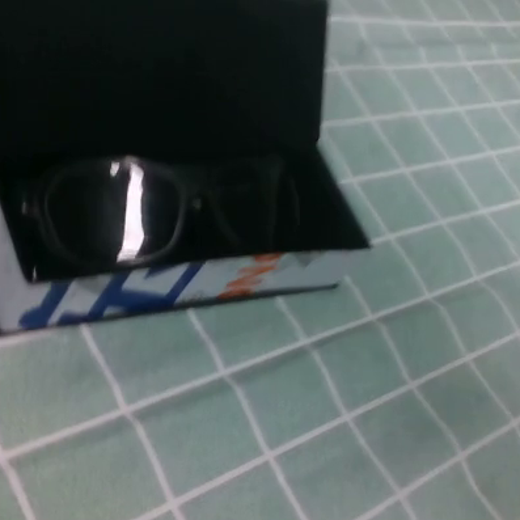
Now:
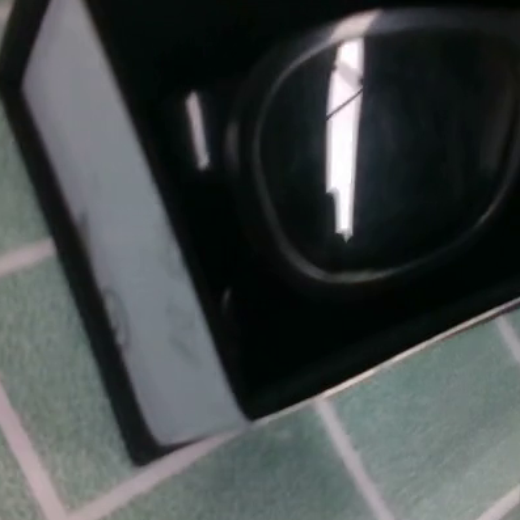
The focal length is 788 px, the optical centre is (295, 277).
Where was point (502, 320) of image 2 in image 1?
[191, 313]
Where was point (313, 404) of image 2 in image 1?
[81, 330]
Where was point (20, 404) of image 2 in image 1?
out of view
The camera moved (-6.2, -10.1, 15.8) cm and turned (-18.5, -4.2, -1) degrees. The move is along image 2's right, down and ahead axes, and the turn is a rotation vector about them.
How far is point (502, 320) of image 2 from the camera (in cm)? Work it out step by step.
In image 1: (191, 313)
Lens distortion: small
Corrected for the turn = (191, 313) rotated by (18.5, 4.2, 1) degrees = (249, 52)
Parallax in y = 52 - 320 = -268 px
Pixels from centre = 52 - 277 = -225 px
Depth = (focal length * move down - pixels from centre * move ahead) / parallax = (788 * (-10.1) - (-225) * 15.8) / (-268) = (-7958.8 - (-3555)) / (-268) = -4403.8 / (-268) = 16.4 cm
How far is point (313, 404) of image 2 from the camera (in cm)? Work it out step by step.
In image 1: (81, 330)
Lens distortion: small
Corrected for the turn = (81, 330) rotated by (18.5, 4.2, 1) degrees = (138, 69)
Parallax in y = 69 - 404 = -335 px
Pixels from centre = 69 - 277 = -208 px
Depth = (focal length * move down - pixels from centre * move ahead) / parallax = (788 * (-10.1) - (-208) * 15.8) / (-335) = (-7958.8 - (-3286.4)) / (-335) = -4672.4 / (-335) = 13.9 cm
